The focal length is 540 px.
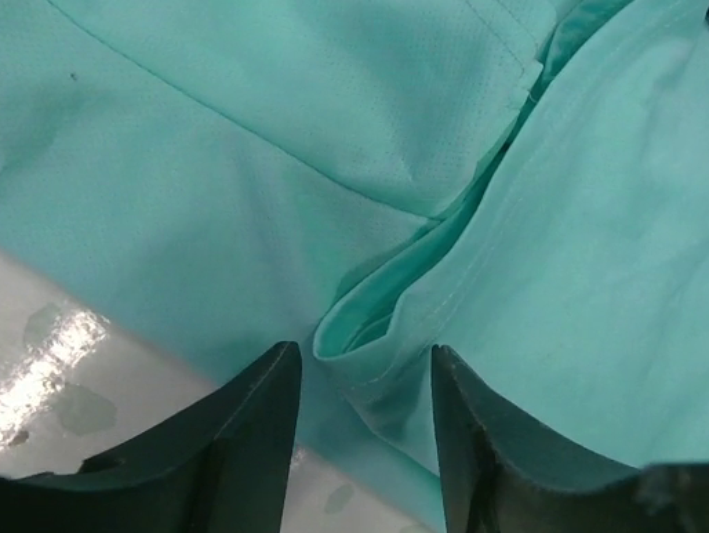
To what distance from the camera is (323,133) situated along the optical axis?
157mm

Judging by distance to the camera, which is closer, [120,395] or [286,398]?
[286,398]

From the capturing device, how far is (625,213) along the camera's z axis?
0.612 feet

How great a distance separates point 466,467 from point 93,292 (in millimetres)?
120

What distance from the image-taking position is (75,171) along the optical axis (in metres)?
0.151

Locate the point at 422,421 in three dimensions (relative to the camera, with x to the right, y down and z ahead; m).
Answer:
(0.021, 0.047, 0.163)

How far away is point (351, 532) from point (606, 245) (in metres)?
0.133

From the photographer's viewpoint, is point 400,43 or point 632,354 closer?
point 400,43

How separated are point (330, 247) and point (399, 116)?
0.044 meters

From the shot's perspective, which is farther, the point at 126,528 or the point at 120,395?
the point at 120,395

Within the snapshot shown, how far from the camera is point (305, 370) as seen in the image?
165mm

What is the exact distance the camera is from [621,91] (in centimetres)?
17.9

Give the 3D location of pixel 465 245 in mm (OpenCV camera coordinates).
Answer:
(32, -6, 153)

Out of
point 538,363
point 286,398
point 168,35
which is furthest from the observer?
point 538,363

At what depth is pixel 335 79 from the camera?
0.158 m

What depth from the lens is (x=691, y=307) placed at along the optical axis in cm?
20.3

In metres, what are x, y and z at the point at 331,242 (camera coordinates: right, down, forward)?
(-0.007, -0.007, 0.162)

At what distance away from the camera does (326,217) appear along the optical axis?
161 millimetres

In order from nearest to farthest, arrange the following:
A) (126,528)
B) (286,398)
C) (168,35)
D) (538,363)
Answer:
(126,528)
(286,398)
(168,35)
(538,363)

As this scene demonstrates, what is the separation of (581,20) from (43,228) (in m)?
0.187

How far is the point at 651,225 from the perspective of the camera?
0.632 ft

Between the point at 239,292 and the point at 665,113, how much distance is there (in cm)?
16.5

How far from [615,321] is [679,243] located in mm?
42
